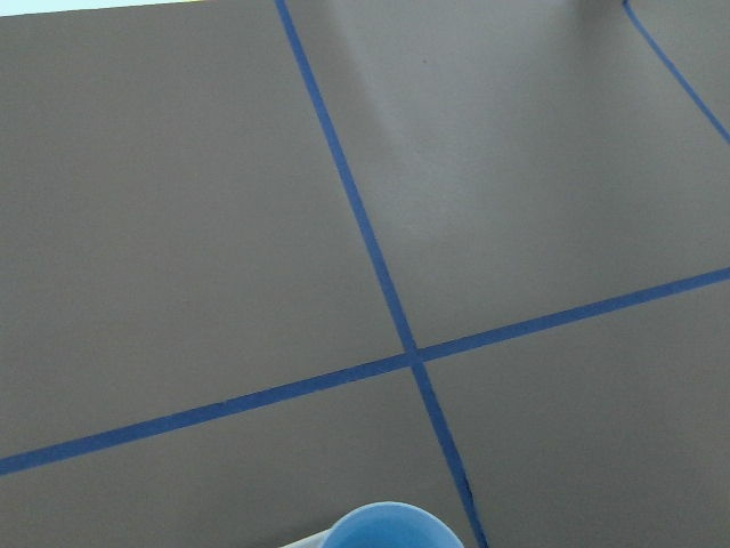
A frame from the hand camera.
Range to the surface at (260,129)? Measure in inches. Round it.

That's 18 inches.

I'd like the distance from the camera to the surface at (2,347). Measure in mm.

About 338 millimeters from the camera.

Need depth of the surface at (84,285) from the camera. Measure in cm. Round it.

Approximately 37 centimeters.

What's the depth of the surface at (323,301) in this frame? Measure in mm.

Approximately 384 millimeters.

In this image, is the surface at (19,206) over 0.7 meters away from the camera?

No

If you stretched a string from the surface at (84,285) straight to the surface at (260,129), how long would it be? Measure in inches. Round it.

My estimate is 7 inches.

